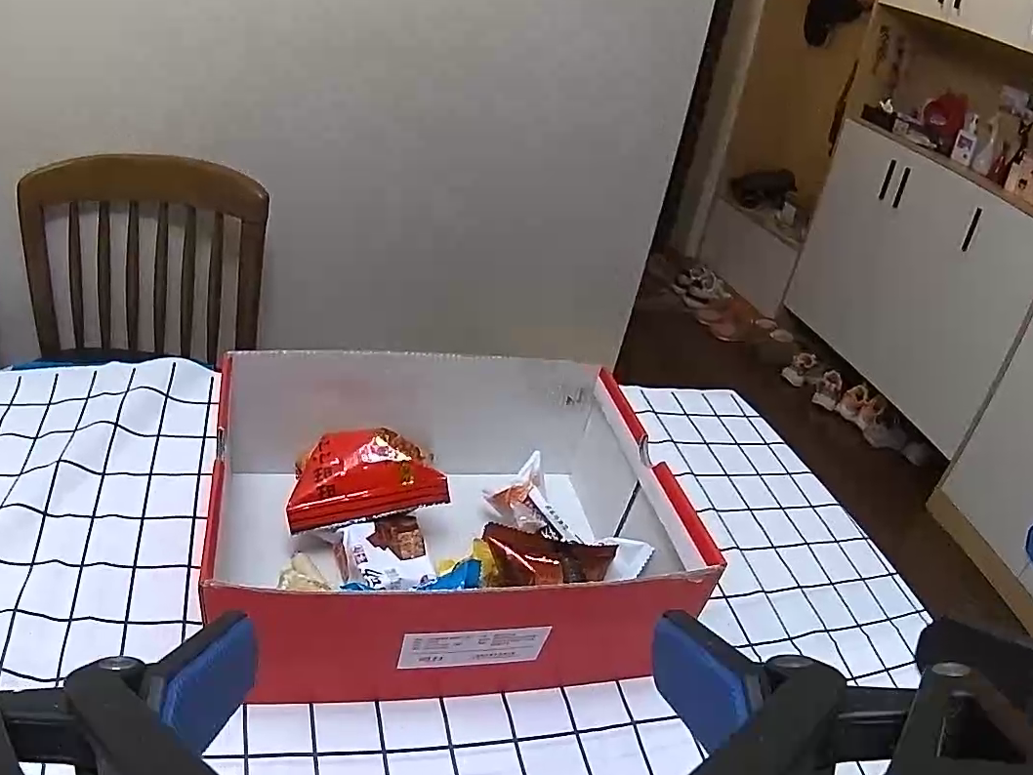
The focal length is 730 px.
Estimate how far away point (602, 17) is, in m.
1.067
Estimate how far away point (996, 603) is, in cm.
161.4
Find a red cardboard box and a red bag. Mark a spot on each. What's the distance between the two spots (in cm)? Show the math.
Red cardboard box: at (464, 651), depth ≈ 37.0 cm
Red bag: at (366, 480), depth ≈ 46.1 cm
Offset across the image ≈ 10.4 cm
Depth offset = 46.1 − 37.0 = 9.1 cm
Distance = √(offset across the image² + depth offset²) = √(10.4² + 9.1²) = 13.8 cm
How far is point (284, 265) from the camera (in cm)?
122.7
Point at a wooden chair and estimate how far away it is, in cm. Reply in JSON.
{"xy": [142, 256], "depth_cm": 112.4}
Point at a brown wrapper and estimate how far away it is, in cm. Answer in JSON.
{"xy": [542, 558], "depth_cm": 41.4}
